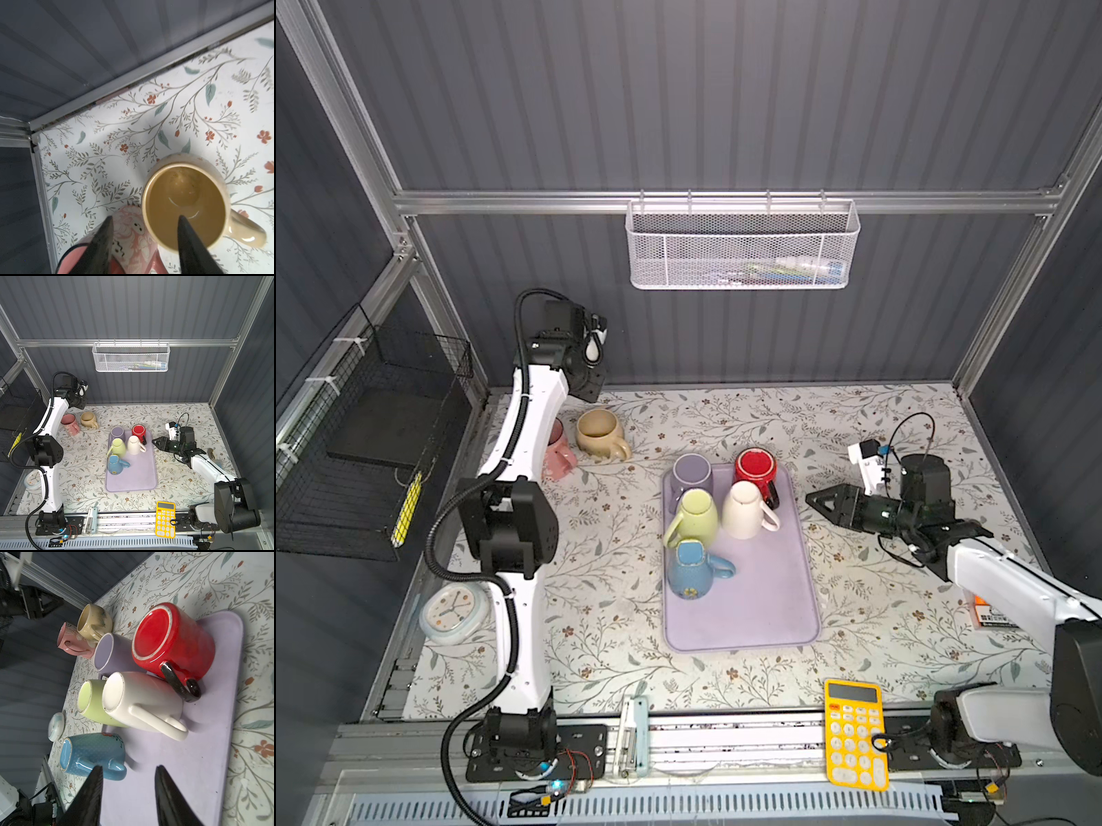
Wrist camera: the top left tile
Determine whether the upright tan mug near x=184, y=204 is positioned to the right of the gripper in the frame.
Yes.

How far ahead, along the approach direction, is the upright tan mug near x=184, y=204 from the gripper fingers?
9.6 cm.

